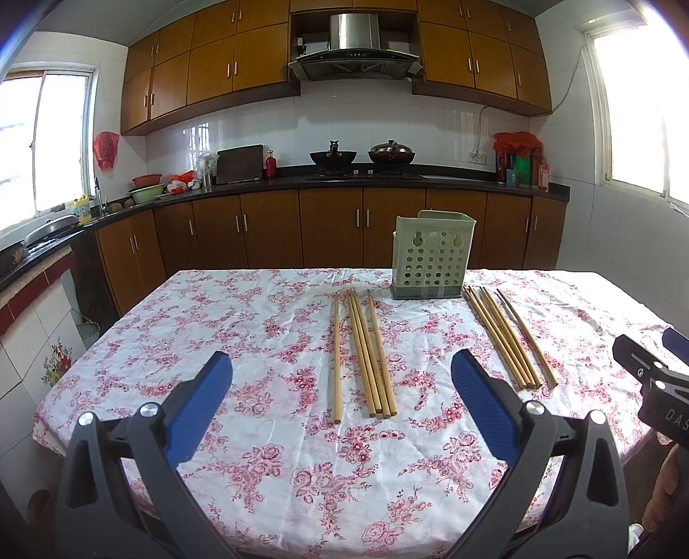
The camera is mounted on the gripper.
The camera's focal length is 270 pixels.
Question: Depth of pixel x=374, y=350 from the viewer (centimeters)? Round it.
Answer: 33 cm

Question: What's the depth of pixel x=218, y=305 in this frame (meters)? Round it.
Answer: 0.43 m

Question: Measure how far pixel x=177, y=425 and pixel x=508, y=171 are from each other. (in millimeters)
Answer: 2246 mm

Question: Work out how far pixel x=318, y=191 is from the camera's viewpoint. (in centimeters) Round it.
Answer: 148 cm

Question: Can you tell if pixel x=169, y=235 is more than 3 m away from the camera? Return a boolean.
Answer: False

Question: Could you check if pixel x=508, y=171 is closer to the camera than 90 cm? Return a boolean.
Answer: False

